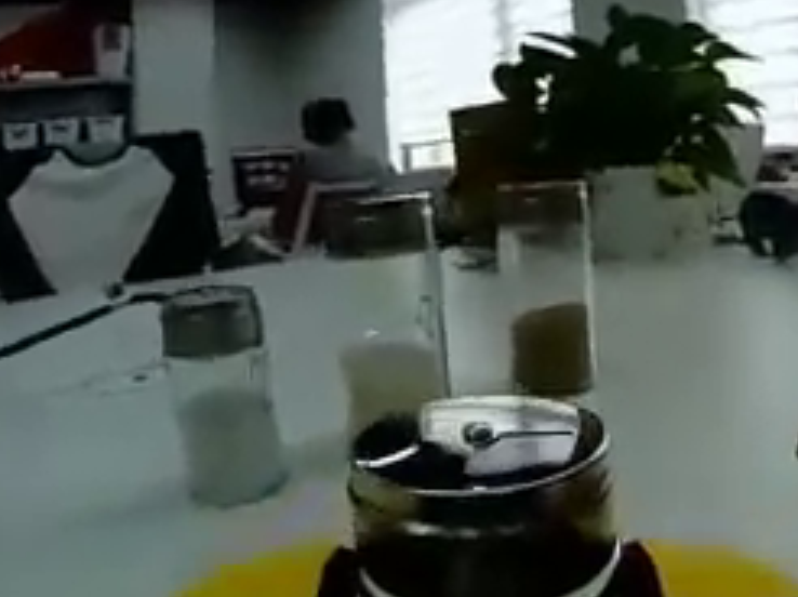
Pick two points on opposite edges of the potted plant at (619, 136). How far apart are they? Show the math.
True span ≈ 35.6 cm
Endpoints: (520, 167), (750, 97)
Span in the image = sqrt((750 - 520)^2 + (167 - 97)^2) = 240 px
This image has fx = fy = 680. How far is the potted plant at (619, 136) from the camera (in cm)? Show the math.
Depth = focal length * true span / span in the image = 680 * 35.6 / 240 = 100.9 cm
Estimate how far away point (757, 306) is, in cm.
58.6
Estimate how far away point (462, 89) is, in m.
3.817
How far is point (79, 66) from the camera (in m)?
4.287
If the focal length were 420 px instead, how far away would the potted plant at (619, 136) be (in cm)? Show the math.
Depth = focal length * true span / span in the image = 420 * 35.6 / 240 = 62.3 cm
